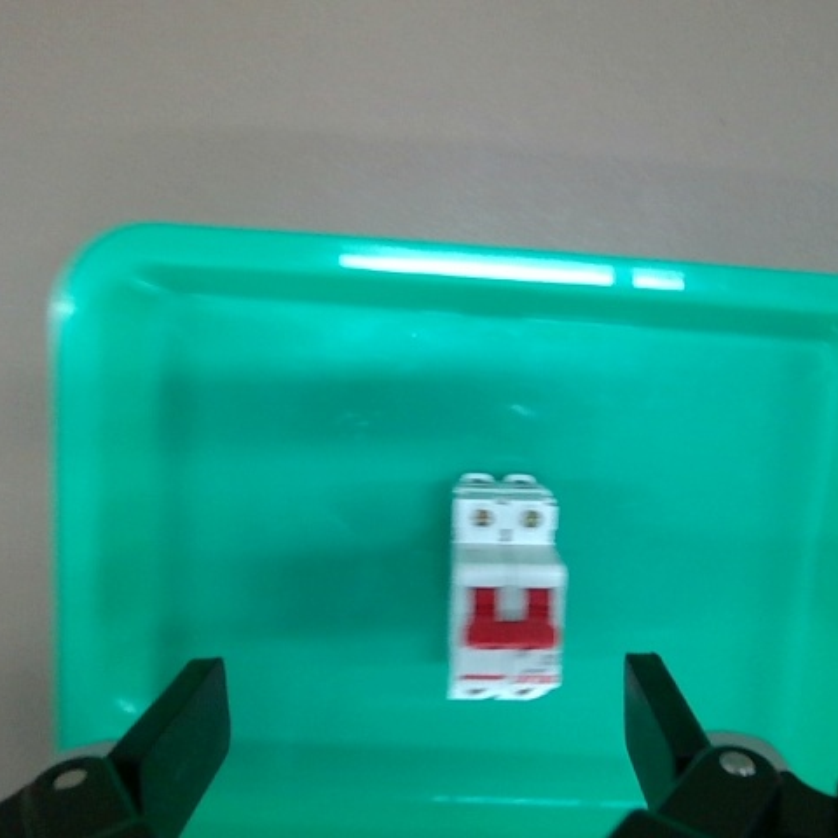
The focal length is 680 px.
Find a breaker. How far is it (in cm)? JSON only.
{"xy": [507, 568], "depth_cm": 22.6}
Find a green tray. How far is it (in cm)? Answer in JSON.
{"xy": [278, 400], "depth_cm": 27.5}
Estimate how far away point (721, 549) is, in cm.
29.4
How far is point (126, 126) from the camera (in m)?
0.257
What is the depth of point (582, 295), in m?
0.253
